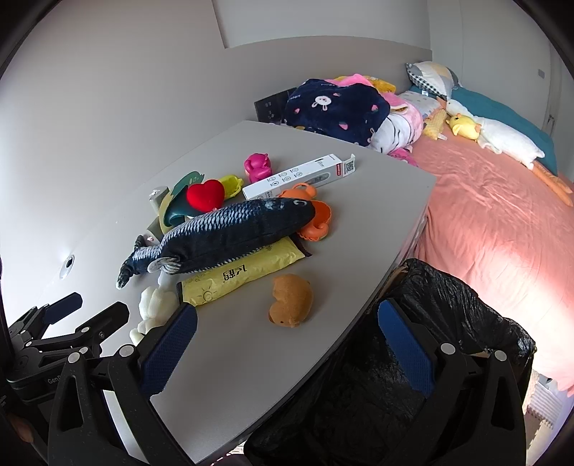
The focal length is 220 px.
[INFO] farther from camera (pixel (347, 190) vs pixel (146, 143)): pixel (146, 143)
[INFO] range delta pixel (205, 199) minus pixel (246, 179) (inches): -3.8
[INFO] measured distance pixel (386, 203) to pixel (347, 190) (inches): 2.3
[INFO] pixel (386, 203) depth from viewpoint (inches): 10.3
